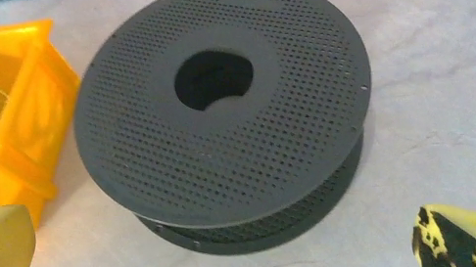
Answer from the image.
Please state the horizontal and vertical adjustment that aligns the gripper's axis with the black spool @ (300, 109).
4.7 cm right, 4.4 cm down
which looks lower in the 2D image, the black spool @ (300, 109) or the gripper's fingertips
the gripper's fingertips
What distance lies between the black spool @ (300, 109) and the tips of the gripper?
14.5 cm
